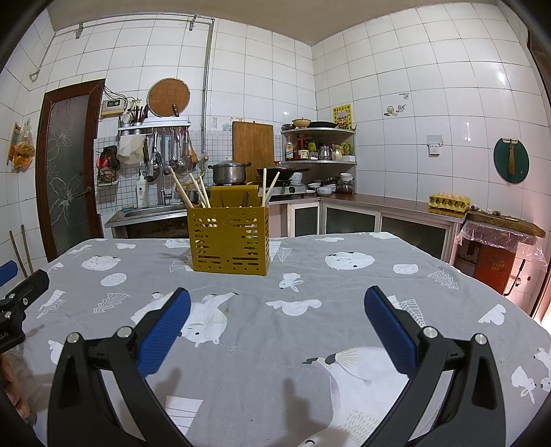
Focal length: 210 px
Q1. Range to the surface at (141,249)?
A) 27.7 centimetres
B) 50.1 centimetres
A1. B

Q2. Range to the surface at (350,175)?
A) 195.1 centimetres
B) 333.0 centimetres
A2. A

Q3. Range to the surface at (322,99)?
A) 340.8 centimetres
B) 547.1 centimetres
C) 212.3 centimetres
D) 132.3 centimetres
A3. C

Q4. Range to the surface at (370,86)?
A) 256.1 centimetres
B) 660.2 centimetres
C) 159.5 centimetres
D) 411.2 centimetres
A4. C

